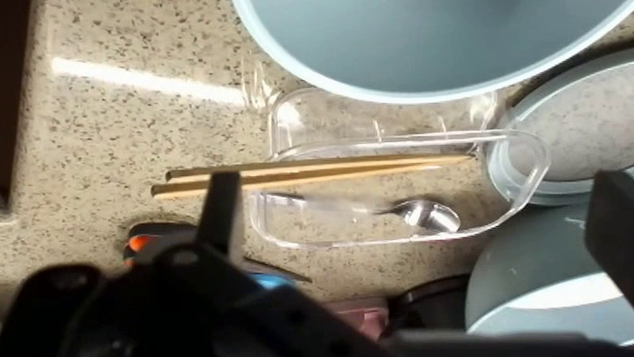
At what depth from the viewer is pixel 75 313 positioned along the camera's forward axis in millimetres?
100

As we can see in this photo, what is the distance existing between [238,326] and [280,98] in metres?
0.34

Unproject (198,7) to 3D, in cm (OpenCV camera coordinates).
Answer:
(-6.6, -9.6, 35.0)

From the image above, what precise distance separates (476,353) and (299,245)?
0.50 meters

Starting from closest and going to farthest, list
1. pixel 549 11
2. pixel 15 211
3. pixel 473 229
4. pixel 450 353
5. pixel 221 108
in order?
pixel 450 353 < pixel 549 11 < pixel 221 108 < pixel 15 211 < pixel 473 229

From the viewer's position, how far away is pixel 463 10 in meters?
0.34

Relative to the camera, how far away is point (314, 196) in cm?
53.1

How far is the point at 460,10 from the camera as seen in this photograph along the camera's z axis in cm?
34.1

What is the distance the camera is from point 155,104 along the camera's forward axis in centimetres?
41.5

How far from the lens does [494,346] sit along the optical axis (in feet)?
0.33

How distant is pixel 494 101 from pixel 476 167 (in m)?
0.08

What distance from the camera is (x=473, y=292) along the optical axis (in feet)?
1.98

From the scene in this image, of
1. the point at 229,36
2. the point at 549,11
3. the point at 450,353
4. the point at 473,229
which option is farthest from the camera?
the point at 473,229

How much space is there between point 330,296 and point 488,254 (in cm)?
19.2

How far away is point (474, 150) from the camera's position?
49.3 cm

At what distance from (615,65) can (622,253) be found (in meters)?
0.31

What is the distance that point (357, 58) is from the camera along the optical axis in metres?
0.32

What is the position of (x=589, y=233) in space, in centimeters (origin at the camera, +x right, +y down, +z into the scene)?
(6.9, 1.4, 16.6)

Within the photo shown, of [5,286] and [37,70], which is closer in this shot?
[37,70]

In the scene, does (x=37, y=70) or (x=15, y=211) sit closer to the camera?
(x=37, y=70)

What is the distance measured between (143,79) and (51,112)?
6.8 cm

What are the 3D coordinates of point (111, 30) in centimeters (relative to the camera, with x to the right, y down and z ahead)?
(-11.8, -8.5, 35.8)
